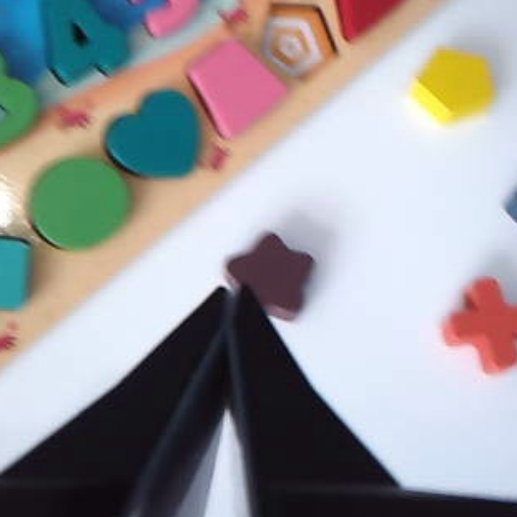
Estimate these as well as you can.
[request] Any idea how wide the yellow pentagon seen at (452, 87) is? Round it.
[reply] 3 cm
